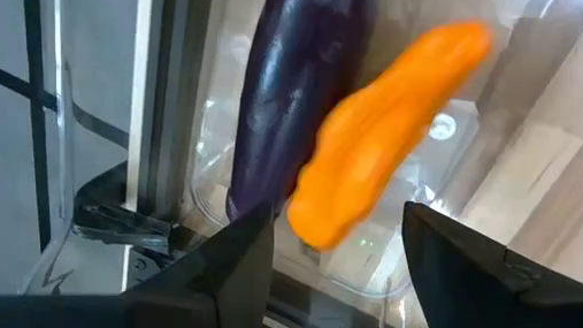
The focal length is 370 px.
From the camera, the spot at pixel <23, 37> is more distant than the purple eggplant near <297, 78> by 117.7 centimetres.
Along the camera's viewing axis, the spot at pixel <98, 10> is 115.6 centimetres out.
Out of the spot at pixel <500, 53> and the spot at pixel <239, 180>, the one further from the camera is the spot at pixel <239, 180>.
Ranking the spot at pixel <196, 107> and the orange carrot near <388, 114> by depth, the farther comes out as the spot at pixel <196, 107>.
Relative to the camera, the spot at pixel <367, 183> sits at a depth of 14.8 centimetres.
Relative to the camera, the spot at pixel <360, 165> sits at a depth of 14.7 centimetres.
